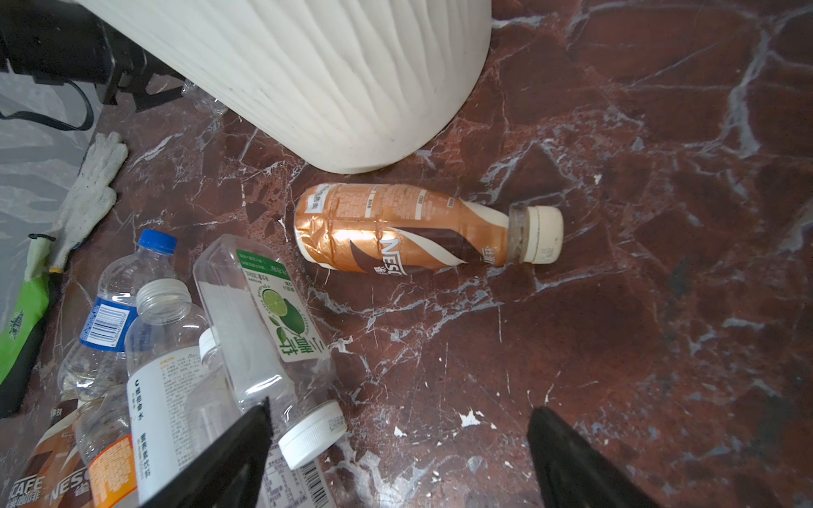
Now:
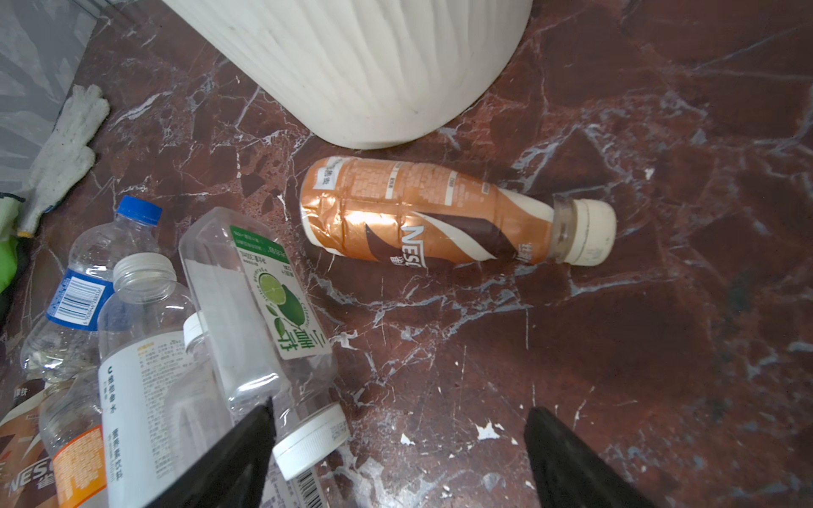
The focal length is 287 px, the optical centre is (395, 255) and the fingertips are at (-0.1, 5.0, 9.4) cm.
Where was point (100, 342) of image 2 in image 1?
[127, 360]
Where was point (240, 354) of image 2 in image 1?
[248, 360]
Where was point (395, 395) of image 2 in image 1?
[388, 392]
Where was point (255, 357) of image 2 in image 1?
[261, 363]
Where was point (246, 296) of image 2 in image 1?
[251, 310]
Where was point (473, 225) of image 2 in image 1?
[440, 235]
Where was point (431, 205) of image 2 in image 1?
[404, 220]
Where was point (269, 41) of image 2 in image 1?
[261, 96]
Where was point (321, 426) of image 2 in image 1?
[319, 419]
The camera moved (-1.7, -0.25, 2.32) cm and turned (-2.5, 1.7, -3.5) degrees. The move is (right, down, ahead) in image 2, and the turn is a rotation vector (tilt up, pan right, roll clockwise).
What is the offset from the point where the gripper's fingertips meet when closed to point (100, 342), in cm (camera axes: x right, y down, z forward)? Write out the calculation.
In image 1: (127, 360)
Lens distortion: small, but non-square pixels can throw off triangulation
Estimated depth ≈ 20.4 cm
Right of the camera ≈ -21.1 cm
Down from the camera ≈ 5.8 cm
From the fingertips = (right, down, depth) - fingertips = (-21.1, 5.8, 20.4) - (-0.1, 5.0, 9.4) = (-21.0, 0.8, 11.0) cm
Between the fingers? no
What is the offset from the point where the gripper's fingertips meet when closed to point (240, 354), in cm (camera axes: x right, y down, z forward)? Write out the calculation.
In image 1: (248, 360)
Lens distortion: small
With the camera's turn undone = (248, 360) rotated by (2.5, -1.7, 3.5) degrees = (233, 338)
Shift in y = 338 - 354 = -16 px
Pixels from centre = 338 - 255 = 83 px
Depth = (focal length × move down - pixels from centre × move ahead) / shift = (287 × (-0.25) - 83 × 2.32) / (-16) = (-71.75 - 192.56) / (-16) = -264.31 / (-16) = 16.5 cm
Right of the camera ≈ -8.9 cm
Down from the camera ≈ 5.3 cm
From the fingertips = (right, down, depth) - fingertips = (-8.9, 5.3, 16.5) - (-0.1, 5.0, 9.4) = (-8.8, 0.3, 7.1) cm
Between the fingers? no
